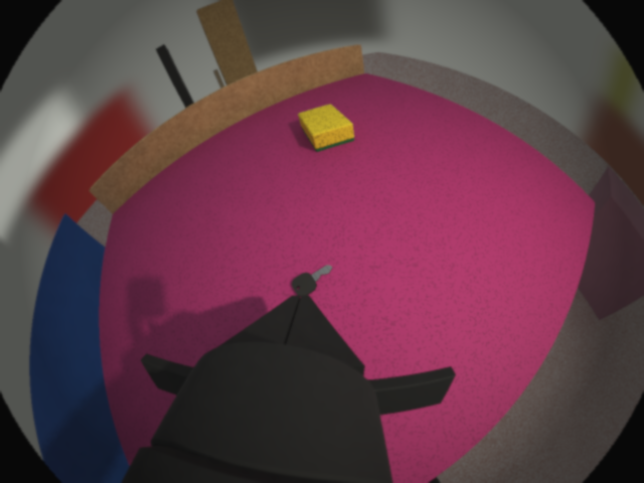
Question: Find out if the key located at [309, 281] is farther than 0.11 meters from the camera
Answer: yes

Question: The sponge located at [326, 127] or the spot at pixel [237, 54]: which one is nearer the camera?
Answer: The sponge located at [326, 127], by the look of it.

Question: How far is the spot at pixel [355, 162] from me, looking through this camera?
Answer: The spot at pixel [355, 162] sits about 0.306 meters away.

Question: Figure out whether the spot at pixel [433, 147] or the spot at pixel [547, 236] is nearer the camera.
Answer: The spot at pixel [547, 236] is nearer.

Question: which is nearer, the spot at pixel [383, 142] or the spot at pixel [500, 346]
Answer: It's the spot at pixel [500, 346].

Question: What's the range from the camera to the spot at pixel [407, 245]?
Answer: Looks like 0.221 meters.

